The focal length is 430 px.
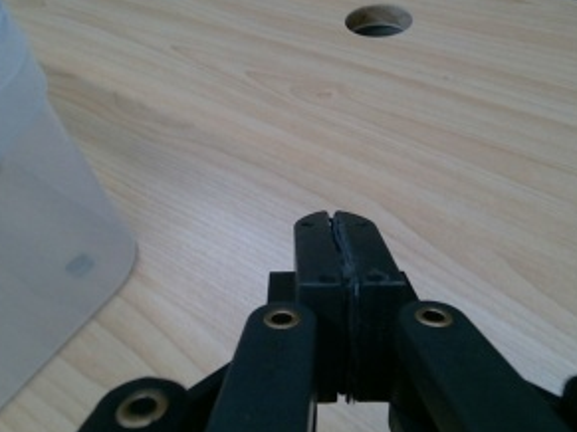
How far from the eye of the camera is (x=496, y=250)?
18.8 centimetres

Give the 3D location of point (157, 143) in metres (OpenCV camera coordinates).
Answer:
(-0.079, -0.044, 0.260)

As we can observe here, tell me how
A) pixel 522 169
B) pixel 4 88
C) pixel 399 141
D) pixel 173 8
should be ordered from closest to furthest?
pixel 4 88
pixel 522 169
pixel 399 141
pixel 173 8

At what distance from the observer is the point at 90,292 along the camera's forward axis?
184mm

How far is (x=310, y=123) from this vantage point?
25.6cm

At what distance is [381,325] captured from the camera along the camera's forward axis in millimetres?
77

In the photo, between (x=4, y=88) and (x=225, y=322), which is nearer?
(x=4, y=88)

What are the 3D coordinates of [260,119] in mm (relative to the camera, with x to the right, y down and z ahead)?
(-17, -59, 263)

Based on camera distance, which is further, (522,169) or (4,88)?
(522,169)

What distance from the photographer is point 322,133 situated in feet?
0.82

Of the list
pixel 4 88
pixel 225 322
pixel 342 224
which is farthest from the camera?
pixel 225 322

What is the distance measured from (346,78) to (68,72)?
0.21 m

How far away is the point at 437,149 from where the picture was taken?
0.23m

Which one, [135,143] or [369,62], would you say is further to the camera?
[369,62]

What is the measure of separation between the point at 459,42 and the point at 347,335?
27.7cm

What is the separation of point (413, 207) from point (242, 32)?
8.21 inches

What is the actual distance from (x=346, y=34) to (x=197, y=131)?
0.451 feet

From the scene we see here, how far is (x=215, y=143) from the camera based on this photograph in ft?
0.83

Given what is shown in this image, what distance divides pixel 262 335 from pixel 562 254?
0.17m

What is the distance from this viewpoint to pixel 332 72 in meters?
0.29

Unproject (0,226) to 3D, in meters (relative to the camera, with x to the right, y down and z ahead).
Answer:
(-0.093, 0.004, 0.140)

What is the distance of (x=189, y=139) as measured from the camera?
25.9 cm

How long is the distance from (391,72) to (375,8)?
0.09m
